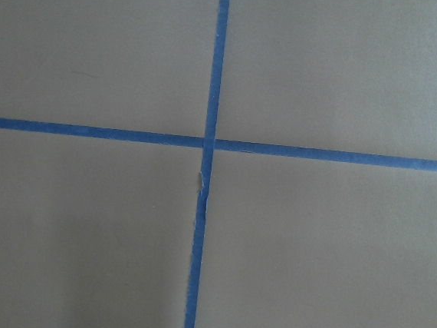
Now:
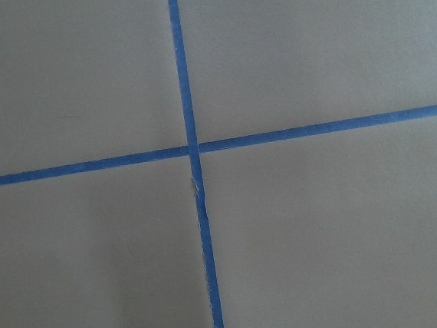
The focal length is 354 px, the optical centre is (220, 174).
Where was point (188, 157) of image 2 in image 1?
[201, 149]
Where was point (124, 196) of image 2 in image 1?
[123, 173]
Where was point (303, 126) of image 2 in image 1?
[326, 149]
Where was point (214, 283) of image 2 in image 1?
[195, 288]
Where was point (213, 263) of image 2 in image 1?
[199, 266]
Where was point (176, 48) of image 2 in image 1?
[217, 34]
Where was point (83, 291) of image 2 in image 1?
[53, 263]
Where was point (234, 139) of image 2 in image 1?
[253, 144]
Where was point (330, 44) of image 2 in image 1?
[372, 74]
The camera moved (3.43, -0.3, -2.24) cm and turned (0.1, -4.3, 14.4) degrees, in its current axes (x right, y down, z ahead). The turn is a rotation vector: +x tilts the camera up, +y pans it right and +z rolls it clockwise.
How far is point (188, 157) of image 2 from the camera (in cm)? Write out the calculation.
In image 1: (201, 149)
Lens distortion: small
With the camera's turn undone = (201, 149) rotated by (-0.1, 4.3, -14.4) degrees = (222, 152)
Parallax in x = 222 - 188 = 34 px
Pixels from centre = 222 - 220 = 2 px
Depth = (focal length · move right - pixels from centre · move ahead) / parallax = (354 · 3.43 - 2 · (-2.24)) / 34 = (1214.22 - (-4.48)) / 34 = 1218.7 / 34 = 35.8 cm
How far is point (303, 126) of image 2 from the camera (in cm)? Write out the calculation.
In image 1: (326, 149)
Lens distortion: small
With the camera's turn undone = (326, 149) rotated by (-0.1, 4.3, -14.4) degrees = (346, 119)
Parallax in x = 346 - 303 = 43 px
Pixels from centre = 346 - 220 = 126 px
Depth = (focal length · move right - pixels from centre · move ahead) / parallax = (354 · 3.43 - 126 · (-2.24)) / 43 = (1214.22 - (-282.24)) / 43 = 1496.46 / 43 = 34.8 cm
